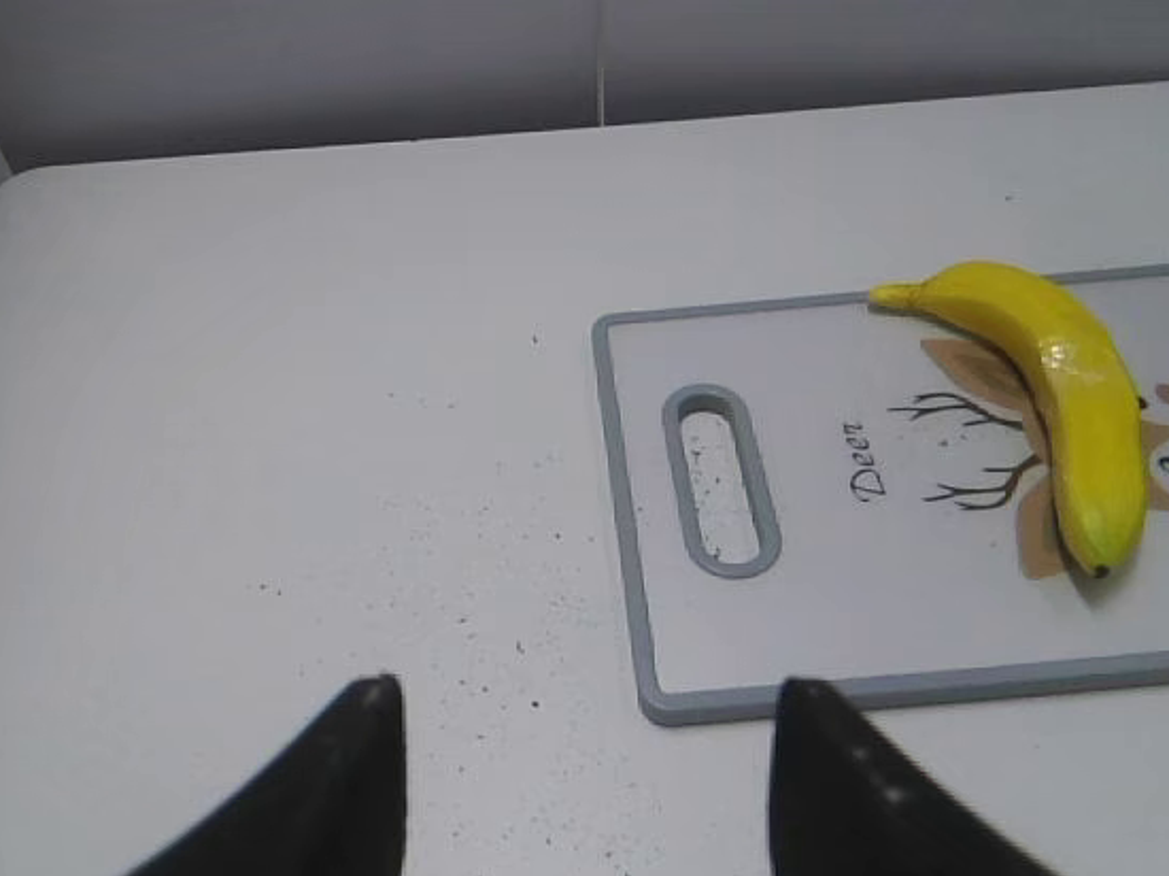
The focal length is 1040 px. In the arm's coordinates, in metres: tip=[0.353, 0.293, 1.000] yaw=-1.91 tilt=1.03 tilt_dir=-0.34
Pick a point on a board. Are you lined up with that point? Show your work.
Board: pixel (819, 617)
Spot straight below the gripper: below the picture
Gap right in the picture ≈ 0.097 m
Gap up in the picture ≈ 0.168 m
Picture right, in the arm's axes = (cos(yaw), sin(yaw)) = (cos(-1.91), sin(-1.91)) = (-0.333, -0.943)
Picture up, in the arm's axes = (-sin(yaw), cos(yaw)) = (0.943, -0.333)
Move = gap right × picture right + gap up × picture up = 0.097 × (-0.333, -0.943) + 0.168 × (0.943, -0.333) = (0.126, -0.147) m
Target = tip + move = (0.353, 0.293) + (0.126, -0.147) = (0.479, 0.146) m
Length of the move = √(0.126² + (-0.147)²) = 0.194 m
Lined up (within 0.02 m)? 0.194 ≥ 0.02, so no
